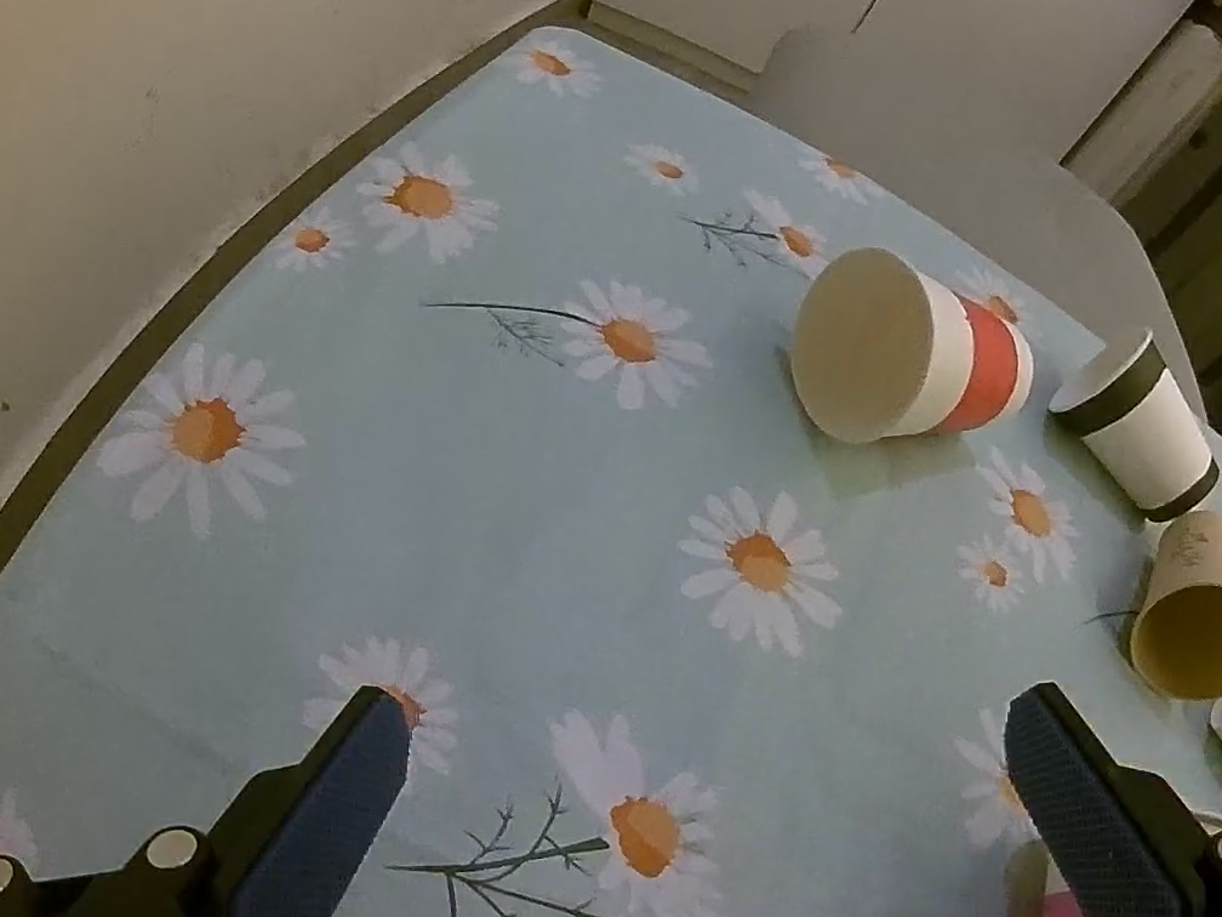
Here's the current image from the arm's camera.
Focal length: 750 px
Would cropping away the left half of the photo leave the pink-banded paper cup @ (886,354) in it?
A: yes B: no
A
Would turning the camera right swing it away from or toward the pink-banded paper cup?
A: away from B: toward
B
